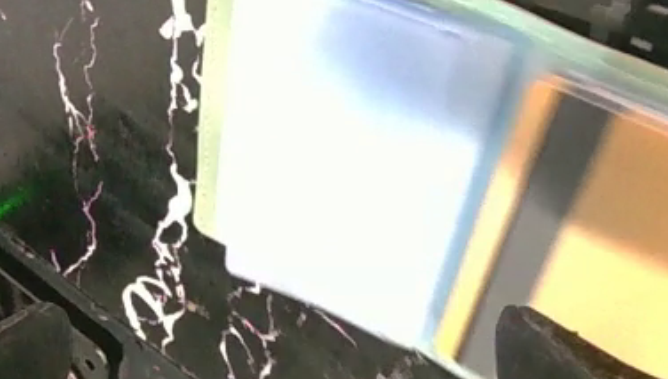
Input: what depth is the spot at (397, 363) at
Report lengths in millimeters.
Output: 235 mm
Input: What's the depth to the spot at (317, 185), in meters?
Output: 0.215 m
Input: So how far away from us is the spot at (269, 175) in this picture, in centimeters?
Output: 22.4 cm
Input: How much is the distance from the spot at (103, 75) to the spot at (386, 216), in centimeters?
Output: 10.8 cm
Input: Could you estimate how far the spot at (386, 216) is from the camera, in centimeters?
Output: 20.5 cm
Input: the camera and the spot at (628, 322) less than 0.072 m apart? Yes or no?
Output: No
